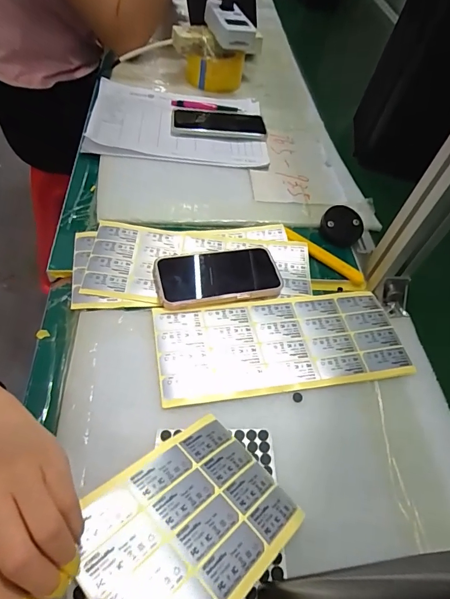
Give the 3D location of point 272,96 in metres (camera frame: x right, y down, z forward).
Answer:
(0.099, -0.423, 0.815)

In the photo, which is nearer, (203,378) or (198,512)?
(198,512)

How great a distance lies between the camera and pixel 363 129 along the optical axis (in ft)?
2.44

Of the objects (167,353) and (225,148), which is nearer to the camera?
(167,353)

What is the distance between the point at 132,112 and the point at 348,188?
1.340 feet

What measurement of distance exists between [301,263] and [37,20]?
769 millimetres

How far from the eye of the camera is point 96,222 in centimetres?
51.1

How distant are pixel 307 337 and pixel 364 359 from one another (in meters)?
0.07

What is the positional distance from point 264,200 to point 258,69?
454mm

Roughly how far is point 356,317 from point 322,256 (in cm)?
10.3

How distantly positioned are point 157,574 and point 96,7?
93.9cm

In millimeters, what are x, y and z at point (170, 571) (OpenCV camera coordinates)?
(-35, 177, 246)

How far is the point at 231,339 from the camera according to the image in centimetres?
42.6

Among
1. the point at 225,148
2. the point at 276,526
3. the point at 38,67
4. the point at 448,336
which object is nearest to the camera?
the point at 276,526

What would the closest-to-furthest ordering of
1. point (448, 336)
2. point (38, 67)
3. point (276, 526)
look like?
point (276, 526)
point (38, 67)
point (448, 336)

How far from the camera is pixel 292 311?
459mm

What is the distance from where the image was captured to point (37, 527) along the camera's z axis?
0.678 feet

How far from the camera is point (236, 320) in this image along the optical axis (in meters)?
0.44

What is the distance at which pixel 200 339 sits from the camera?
1.375 feet

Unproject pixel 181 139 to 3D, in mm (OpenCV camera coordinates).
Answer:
(-73, -266, 648)

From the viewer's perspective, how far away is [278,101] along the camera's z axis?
812 mm

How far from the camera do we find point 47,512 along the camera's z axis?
21.5 cm

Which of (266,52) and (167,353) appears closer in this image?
(167,353)
